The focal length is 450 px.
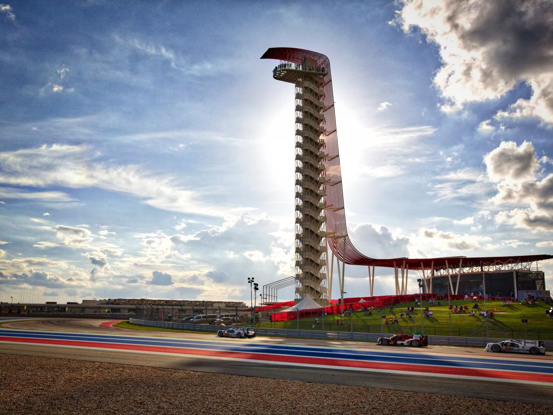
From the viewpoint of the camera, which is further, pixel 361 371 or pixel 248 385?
pixel 361 371

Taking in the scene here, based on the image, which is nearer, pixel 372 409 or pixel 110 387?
pixel 372 409

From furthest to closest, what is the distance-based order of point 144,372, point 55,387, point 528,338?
point 528,338
point 144,372
point 55,387

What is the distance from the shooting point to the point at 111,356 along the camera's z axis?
27270 mm

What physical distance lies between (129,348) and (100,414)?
1807 centimetres

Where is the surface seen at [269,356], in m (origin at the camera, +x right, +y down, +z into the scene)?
(-0.45, 9.35, 28.09)

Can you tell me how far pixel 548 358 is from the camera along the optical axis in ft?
96.9

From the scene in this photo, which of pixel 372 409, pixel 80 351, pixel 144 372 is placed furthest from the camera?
pixel 80 351

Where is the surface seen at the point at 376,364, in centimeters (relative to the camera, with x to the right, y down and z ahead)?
(549, 869, 2473)

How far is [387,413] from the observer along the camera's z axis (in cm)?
1473

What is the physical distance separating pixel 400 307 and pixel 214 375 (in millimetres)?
45826

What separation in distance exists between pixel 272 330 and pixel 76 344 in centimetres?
1843

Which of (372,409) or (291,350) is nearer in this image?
(372,409)

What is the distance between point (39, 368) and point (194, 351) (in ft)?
33.5

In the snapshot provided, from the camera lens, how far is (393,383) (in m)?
19.6

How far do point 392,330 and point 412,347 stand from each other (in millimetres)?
8382

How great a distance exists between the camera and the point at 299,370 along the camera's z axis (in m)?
22.8

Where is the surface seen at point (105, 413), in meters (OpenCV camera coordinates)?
(-5.51, 6.65, 14.49)

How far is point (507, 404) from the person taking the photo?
52.2ft

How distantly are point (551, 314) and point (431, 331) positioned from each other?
12131mm

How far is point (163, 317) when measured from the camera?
58.2 m

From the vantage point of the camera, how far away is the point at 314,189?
78.9 metres

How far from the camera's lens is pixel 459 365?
24.7 meters
